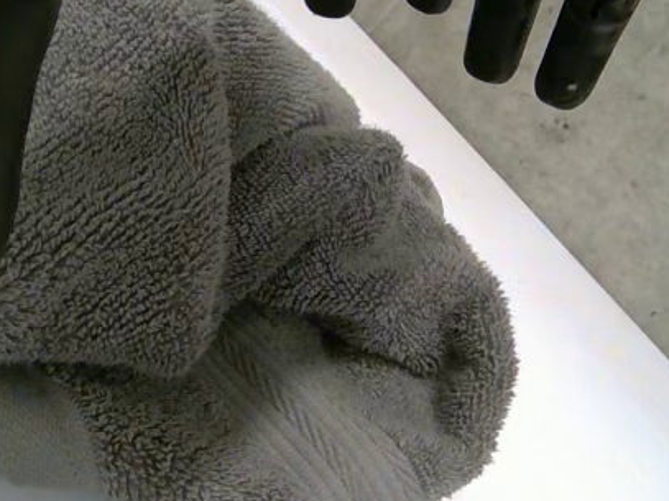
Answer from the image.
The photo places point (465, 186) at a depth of 577 mm.
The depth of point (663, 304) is 623 mm.
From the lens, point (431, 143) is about 591 mm away.
